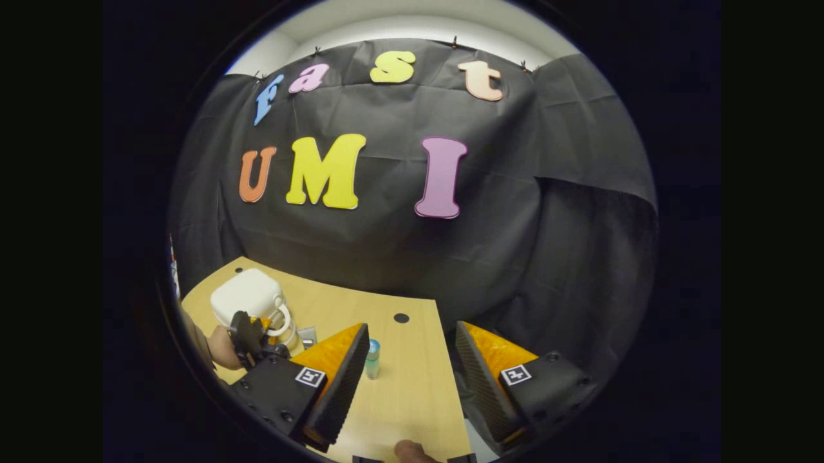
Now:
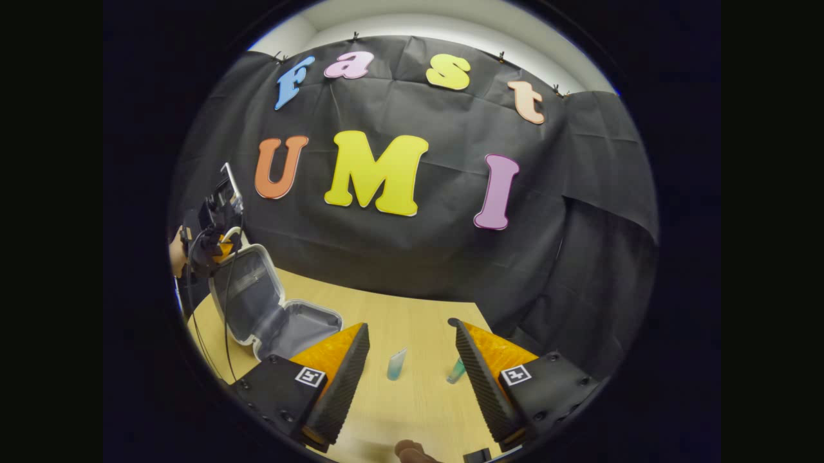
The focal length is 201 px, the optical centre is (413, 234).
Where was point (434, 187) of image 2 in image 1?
[374, 179]
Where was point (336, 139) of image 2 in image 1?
[293, 146]
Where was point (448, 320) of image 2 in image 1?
[396, 316]
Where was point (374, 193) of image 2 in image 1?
[322, 190]
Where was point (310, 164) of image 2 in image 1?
[277, 170]
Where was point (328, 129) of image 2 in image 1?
[289, 138]
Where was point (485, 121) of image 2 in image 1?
[428, 107]
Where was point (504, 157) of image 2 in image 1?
[446, 139]
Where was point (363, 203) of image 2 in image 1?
[313, 200]
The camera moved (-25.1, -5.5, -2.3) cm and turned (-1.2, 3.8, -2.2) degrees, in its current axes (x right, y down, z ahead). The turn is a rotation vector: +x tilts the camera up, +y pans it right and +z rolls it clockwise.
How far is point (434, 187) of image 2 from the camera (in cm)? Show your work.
In image 1: (374, 179)
Lens distortion: too large to triangulate
Estimated depth ≈ 69.6 cm
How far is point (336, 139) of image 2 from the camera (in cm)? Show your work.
In image 1: (293, 146)
Lens distortion: too large to triangulate
Estimated depth ≈ 65.1 cm
